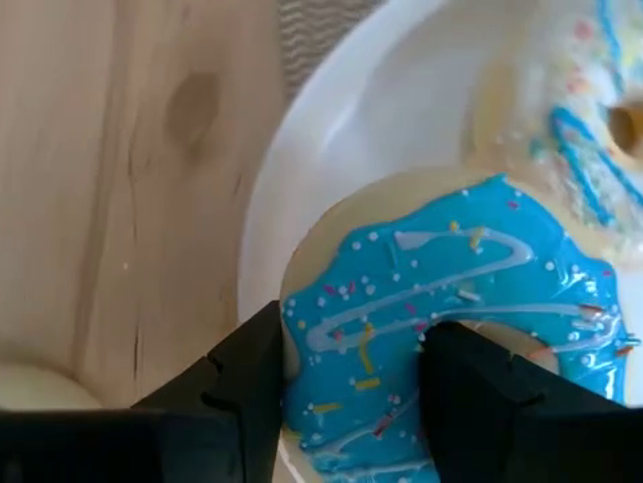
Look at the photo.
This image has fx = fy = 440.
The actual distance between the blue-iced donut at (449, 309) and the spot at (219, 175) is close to 96 mm.
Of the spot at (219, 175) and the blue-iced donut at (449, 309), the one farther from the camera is the spot at (219, 175).
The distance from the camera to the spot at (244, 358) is 73 mm.
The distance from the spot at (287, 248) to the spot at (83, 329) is 78 mm.
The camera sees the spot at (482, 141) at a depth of 126 mm.
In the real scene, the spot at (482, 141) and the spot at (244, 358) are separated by 93 mm, point to point.
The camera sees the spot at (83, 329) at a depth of 144 mm.
